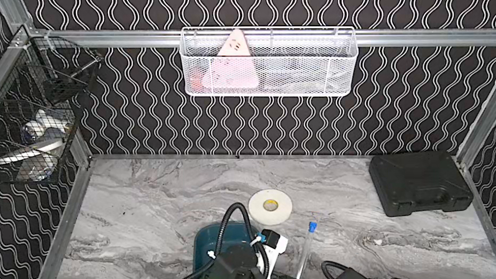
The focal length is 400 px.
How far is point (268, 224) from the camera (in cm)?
107.2
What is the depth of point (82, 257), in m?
1.014
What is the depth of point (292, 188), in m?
1.163
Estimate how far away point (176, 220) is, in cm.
108.8
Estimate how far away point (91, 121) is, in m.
1.169
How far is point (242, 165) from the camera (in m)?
1.218
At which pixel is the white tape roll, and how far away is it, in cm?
(270, 207), 110.9 cm
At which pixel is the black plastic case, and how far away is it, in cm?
(408, 182), 109.8 cm
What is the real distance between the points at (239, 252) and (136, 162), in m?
0.685
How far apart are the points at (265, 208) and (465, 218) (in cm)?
54.8
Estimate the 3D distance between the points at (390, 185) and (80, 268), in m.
0.845
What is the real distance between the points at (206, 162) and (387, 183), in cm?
53.4
